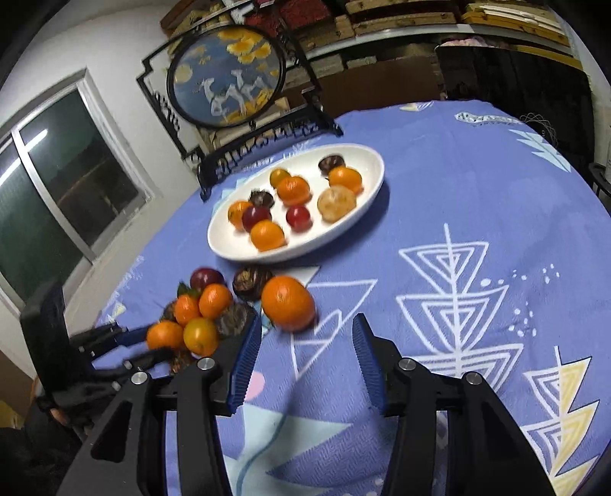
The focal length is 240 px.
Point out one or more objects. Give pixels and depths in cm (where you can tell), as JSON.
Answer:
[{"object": "separate orange", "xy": [288, 308], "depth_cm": 16.8}, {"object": "white oval plate", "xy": [317, 233]}, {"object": "black stand", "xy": [229, 80], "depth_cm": 43.5}, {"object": "purple patterned cloth", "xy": [477, 267], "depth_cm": 15.6}]

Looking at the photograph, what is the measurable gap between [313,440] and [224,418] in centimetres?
8.0

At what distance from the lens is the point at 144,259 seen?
1.477ft

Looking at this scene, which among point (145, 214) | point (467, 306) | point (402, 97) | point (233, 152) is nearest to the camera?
point (467, 306)

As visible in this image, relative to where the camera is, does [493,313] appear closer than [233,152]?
Yes

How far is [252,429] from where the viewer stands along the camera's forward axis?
0.14 meters

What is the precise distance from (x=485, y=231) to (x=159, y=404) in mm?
260

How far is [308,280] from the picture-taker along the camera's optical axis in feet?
0.74

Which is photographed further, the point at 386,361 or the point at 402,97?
the point at 402,97

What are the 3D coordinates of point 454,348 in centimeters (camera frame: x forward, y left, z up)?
(12.5, -9.7, -5.8)

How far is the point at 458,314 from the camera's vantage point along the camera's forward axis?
140 mm

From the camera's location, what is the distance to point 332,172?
27.9cm

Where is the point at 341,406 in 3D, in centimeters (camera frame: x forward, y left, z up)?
(13.2, -2.3, -9.6)

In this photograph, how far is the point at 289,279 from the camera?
18.1 cm

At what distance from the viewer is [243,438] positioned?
13.2cm

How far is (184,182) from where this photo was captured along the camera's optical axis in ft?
4.55

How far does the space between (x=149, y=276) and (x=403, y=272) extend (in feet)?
1.44
